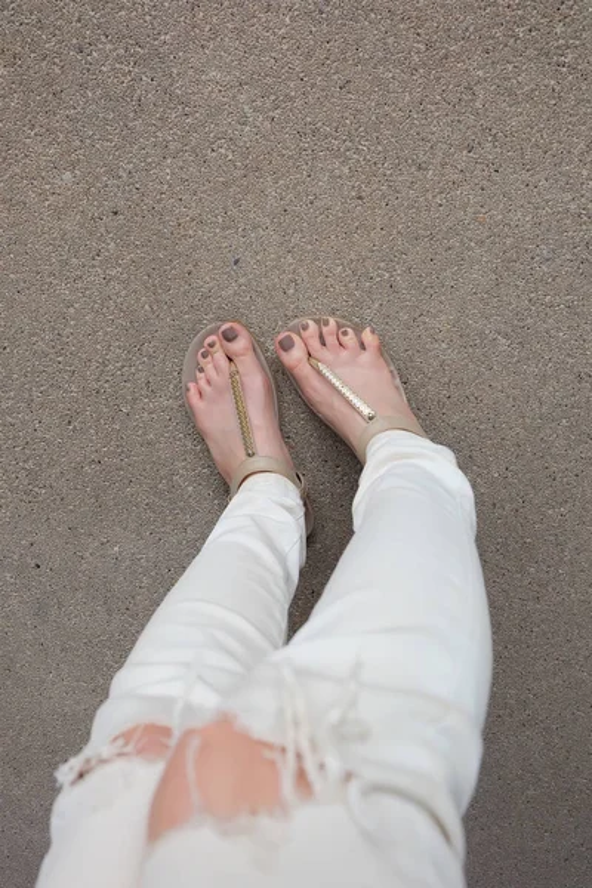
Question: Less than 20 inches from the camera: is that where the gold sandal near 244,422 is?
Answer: no

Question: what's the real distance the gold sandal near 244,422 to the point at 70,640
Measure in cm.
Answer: roughly 30.1 centimeters

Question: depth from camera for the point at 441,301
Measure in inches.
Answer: roughly 32.1 inches

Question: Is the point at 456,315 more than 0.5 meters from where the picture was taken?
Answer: yes

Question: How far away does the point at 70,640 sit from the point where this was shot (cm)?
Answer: roughly 91.2 centimeters

